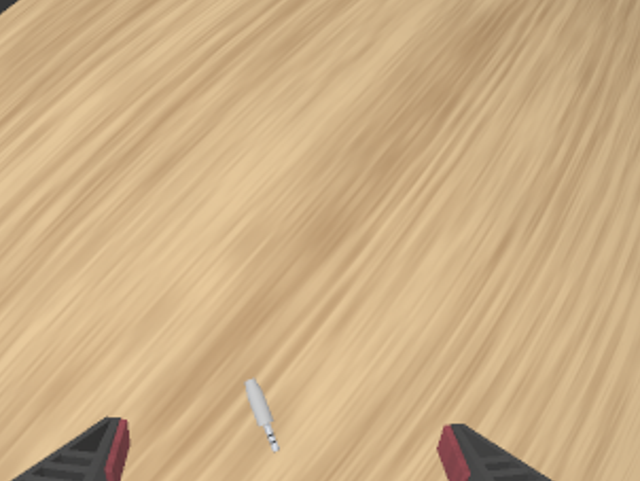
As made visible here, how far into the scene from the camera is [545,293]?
0.971ft

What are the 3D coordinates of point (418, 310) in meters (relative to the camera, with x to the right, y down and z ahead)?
(0.053, 0.037, 0.279)

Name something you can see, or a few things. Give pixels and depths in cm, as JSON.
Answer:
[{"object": "plug", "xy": [261, 410], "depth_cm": 24.0}]

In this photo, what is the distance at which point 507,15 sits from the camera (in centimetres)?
37.9

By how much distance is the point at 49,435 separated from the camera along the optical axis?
224mm

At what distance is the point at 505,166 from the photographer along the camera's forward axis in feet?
1.06

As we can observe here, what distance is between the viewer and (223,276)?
26.9 centimetres

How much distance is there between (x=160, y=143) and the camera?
0.954 feet

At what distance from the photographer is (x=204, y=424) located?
0.789 ft

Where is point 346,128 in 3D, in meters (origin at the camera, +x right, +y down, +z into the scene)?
(0.016, -0.067, 0.313)

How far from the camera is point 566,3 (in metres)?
0.40
